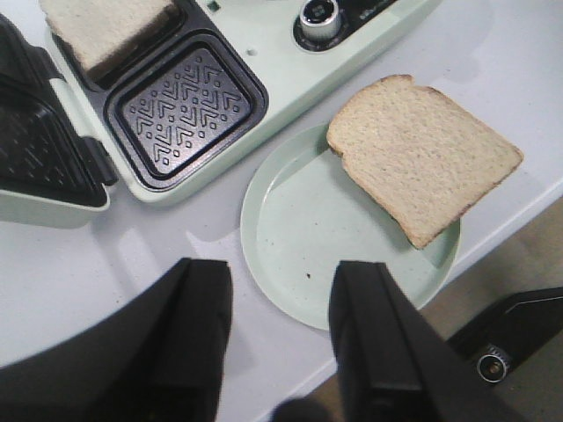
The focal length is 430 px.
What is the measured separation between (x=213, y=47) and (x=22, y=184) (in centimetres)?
19.9

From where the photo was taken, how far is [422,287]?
352 millimetres

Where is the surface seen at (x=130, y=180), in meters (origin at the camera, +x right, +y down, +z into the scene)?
(-0.131, -0.011, 0.377)

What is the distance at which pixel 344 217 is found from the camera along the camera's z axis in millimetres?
385

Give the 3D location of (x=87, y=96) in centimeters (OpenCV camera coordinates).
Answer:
(-18.2, -9.1, 41.0)

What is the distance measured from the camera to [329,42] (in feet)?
1.215

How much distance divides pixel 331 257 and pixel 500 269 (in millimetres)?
824

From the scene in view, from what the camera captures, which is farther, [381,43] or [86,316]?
[86,316]

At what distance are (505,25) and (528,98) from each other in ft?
0.247

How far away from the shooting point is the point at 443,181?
348 mm

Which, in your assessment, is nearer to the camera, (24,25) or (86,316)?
(86,316)

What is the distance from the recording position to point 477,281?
1.041 m

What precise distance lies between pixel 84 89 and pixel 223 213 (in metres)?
0.175

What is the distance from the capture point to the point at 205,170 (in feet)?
1.208

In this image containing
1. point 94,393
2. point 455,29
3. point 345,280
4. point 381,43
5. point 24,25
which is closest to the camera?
point 94,393

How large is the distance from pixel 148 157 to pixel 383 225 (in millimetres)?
214

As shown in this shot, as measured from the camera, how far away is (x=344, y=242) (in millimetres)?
378

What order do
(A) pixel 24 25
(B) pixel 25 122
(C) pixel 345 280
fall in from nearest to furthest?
1. (C) pixel 345 280
2. (B) pixel 25 122
3. (A) pixel 24 25

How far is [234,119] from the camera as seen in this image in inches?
14.61

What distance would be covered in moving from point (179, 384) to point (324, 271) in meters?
0.309

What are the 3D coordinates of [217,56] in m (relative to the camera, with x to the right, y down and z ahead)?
(-0.058, -0.122, 0.389)

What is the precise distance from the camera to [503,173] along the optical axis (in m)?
0.335

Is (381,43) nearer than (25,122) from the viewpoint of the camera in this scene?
No
